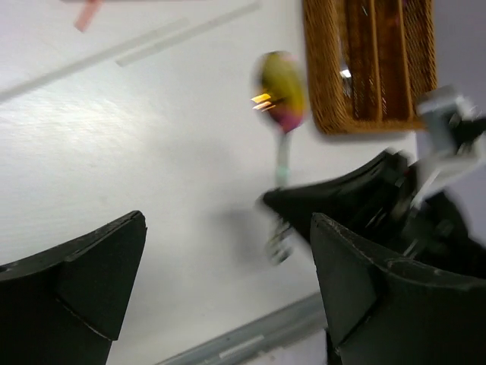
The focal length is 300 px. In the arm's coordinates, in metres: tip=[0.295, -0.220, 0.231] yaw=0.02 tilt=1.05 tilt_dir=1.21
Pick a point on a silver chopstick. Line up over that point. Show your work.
Silver chopstick: at (190, 34)
Where the gripper would land: (125, 208)
Error right in the image ≈ 0.069 m
Error up in the image ≈ 0.217 m
Image right, in the arm's axes = (cos(yaw), sin(yaw)) = (cos(0.02), sin(0.02)) = (1.000, 0.020)
Image up, in the arm's axes = (-sin(yaw), cos(yaw)) = (-0.020, 1.000)
Move = error right × image right + error up × image up = 0.069 × (1.000, 0.020) + 0.217 × (-0.020, 1.000) = (0.065, 0.218) m
Goal = tip + move = (0.295, -0.220) + (0.065, 0.218) = (0.360, -0.002) m
Length of the move = √(0.065² + 0.218²) = 0.227 m
Lined up before the move (within 0.02 m)? 0.227 ≥ 0.02, so no
